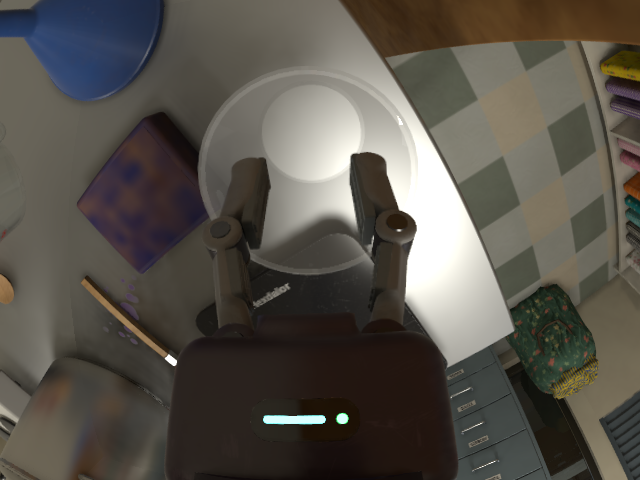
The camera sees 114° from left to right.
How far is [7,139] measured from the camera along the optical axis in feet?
0.62

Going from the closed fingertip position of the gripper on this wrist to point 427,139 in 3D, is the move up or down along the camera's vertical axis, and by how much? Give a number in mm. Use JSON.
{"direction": "up", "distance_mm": 50}

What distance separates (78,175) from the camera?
0.21 metres

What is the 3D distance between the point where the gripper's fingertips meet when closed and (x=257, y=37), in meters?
0.13

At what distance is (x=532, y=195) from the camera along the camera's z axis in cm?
116.2

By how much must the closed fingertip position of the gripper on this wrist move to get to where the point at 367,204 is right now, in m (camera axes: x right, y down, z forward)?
(0.019, 0.009, -0.017)

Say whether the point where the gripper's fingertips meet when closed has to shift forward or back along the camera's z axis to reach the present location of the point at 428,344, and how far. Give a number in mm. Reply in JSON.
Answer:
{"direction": "back", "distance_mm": 59}

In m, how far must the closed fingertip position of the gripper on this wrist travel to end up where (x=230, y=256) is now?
0.04

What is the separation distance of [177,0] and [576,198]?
1647 mm

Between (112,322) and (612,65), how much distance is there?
157.8 centimetres

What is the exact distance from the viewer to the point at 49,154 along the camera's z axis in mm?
202

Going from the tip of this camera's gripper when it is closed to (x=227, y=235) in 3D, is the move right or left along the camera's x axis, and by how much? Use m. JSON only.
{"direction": "left", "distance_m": 0.024}

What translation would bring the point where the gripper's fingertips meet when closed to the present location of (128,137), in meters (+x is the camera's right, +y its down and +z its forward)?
(-0.119, -0.046, 0.056)

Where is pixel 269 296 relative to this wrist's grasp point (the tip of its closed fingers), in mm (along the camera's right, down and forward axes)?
(-36, 65, 133)

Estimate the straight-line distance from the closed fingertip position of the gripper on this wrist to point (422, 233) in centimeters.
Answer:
15.4

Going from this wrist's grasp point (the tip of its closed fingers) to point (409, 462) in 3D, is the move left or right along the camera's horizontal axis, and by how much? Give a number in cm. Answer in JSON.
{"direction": "right", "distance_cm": 1.9}

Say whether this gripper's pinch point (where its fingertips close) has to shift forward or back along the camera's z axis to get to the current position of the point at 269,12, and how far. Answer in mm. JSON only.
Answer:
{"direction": "forward", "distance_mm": 47}

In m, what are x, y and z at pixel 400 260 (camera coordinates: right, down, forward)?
(0.022, 0.006, 0.088)

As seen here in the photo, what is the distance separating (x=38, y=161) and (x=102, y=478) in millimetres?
333

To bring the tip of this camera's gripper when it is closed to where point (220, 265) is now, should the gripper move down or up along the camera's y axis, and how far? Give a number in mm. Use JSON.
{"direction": "down", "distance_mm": 27}
